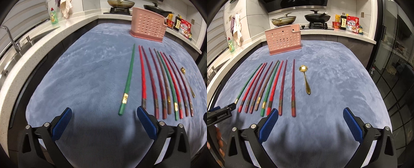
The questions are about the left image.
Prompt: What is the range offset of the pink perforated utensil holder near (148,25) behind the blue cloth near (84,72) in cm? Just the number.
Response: 5.8

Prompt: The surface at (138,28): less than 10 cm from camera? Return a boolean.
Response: false

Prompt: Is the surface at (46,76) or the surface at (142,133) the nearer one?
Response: surface at (142,133)

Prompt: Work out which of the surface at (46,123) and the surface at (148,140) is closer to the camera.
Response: surface at (46,123)

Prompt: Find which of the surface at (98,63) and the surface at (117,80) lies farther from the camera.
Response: surface at (98,63)

